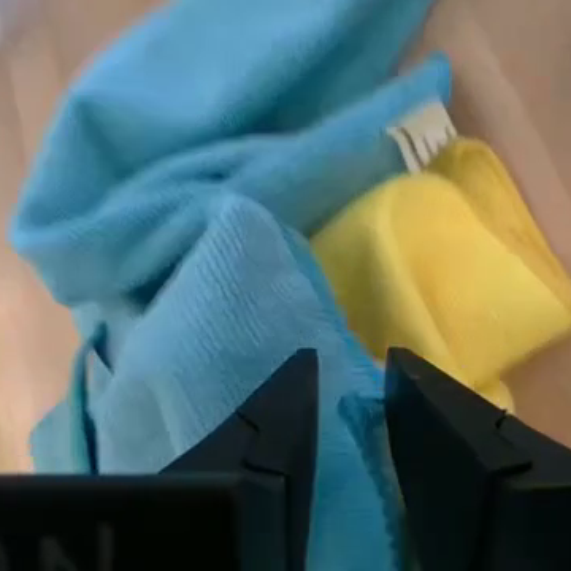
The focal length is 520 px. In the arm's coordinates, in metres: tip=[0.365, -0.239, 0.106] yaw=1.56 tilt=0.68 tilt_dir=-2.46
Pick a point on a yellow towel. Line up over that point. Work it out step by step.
Yellow towel: at (456, 272)
Where the gripper would land: (454, 375)
Error right in the picture ≈ 0.009 m
Error up in the picture ≈ 0.036 m
Picture right, in the arm's axes = (cos(yaw), sin(yaw)) = (cos(1.56), sin(1.56)) = (0.011, 1.000)
Picture up, in the arm's axes = (-sin(yaw), cos(yaw)) = (-1.000, 0.011)
Move = error right × picture right + error up × picture up = 0.009 × (0.011, 1.000) + 0.036 × (-1.000, 0.011) = (-0.036, 0.009) m
Target = tip + move = (0.365, -0.239) + (-0.036, 0.009) = (0.329, -0.230) m
Length of the move = √((-0.036)² + 0.009²) = 0.037 m
Lined up already (within 0.02 m)? 0.037 ≥ 0.02, so no
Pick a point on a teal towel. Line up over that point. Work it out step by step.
Teal towel: at (205, 302)
Where the gripper would land: (454, 375)
Error right in the picture ≈ -0.042 m
Error up in the picture ≈ 0.021 m
Picture right, in the arm's axes = (cos(yaw), sin(yaw)) = (cos(1.56), sin(1.56)) = (0.011, 1.000)
Picture up, in the arm's axes = (-sin(yaw), cos(yaw)) = (-1.000, 0.011)
Move = error right × picture right + error up × picture up = -0.042 × (0.011, 1.000) + 0.021 × (-1.000, 0.011) = (-0.021, -0.042) m
Target = tip + move = (0.365, -0.239) + (-0.021, -0.042) = (0.344, -0.281) m
Length of the move = √((-0.021)² + (-0.042)²) = 0.047 m
Lined up already (within 0.02 m)? 0.047 ≥ 0.02, so no
